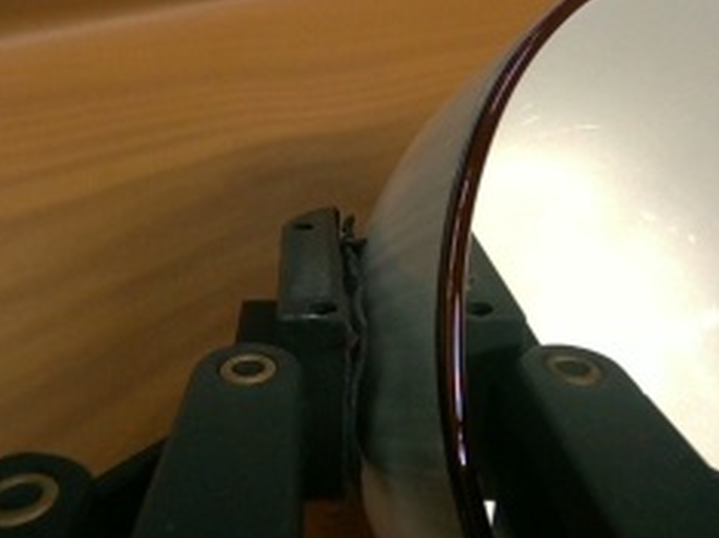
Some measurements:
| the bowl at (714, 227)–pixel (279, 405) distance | 13.4 centimetres |
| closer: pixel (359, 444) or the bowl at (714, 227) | Pixel (359, 444) |
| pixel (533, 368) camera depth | 7.4 centimetres |
